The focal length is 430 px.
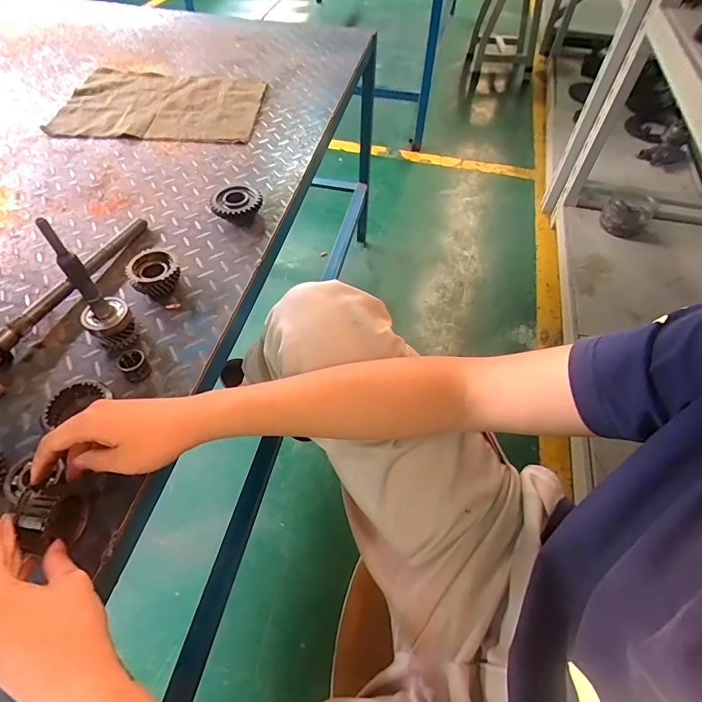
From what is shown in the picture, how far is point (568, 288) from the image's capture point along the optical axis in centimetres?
134.8

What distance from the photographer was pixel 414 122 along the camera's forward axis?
5.802 ft

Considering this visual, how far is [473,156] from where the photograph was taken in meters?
1.862

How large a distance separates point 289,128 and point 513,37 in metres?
1.706

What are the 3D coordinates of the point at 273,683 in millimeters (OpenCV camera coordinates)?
(-159, 679, 874)

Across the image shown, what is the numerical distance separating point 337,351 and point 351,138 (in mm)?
1694

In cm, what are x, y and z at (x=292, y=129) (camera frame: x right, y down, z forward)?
(-11.3, -42.8, 82.9)

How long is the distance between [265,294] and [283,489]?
640mm

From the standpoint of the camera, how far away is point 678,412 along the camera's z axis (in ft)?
0.932

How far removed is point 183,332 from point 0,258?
0.327 meters

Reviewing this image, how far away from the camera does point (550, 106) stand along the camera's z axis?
6.173 ft

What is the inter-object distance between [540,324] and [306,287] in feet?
3.673

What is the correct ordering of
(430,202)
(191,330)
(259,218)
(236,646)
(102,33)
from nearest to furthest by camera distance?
(191,330), (259,218), (236,646), (102,33), (430,202)

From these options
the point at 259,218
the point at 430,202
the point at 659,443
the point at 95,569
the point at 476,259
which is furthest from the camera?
the point at 430,202

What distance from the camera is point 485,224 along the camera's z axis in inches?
64.01

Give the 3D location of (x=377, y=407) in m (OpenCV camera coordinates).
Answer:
(0.025, 0.052, 0.399)

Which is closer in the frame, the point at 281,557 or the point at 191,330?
the point at 191,330

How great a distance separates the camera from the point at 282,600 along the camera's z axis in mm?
954

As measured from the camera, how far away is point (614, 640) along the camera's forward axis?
292 mm

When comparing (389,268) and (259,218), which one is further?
(389,268)

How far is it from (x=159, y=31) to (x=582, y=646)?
1.408 metres

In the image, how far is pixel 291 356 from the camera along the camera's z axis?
1.491ft

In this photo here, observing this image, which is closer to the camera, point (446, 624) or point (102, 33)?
point (446, 624)
